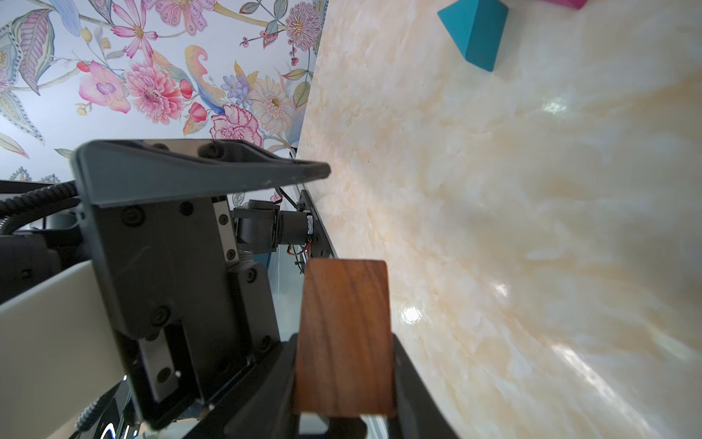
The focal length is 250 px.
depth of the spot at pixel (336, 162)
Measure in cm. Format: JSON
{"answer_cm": 41.9}
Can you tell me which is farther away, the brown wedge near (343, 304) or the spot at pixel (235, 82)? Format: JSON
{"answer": "spot at pixel (235, 82)"}
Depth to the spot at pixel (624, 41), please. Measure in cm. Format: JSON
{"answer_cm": 11.8}
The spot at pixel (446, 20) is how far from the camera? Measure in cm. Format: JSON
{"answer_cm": 18.0}
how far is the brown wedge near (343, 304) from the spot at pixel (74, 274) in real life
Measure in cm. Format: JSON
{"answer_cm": 9.1}
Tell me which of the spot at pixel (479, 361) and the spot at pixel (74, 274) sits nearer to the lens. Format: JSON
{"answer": "spot at pixel (74, 274)"}
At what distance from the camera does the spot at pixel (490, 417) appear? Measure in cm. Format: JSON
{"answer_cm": 16.2}
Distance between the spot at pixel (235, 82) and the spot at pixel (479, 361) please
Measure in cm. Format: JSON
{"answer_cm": 67.7}
